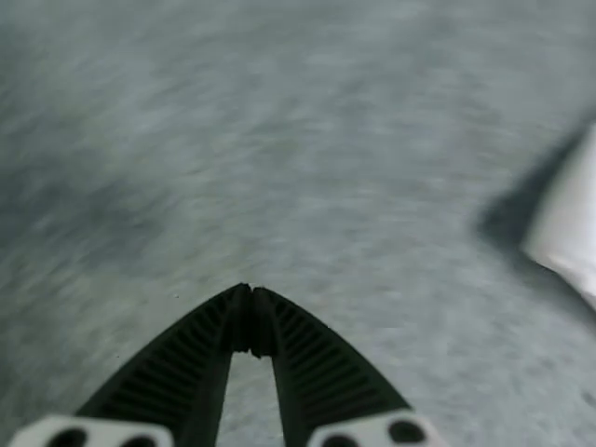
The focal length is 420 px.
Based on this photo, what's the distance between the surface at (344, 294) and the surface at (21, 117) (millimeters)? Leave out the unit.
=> 182
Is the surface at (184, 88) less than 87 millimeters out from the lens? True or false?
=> False.
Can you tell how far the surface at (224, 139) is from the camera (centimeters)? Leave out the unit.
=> 20.3
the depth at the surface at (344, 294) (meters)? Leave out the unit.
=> 0.218
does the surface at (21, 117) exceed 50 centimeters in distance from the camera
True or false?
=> False.
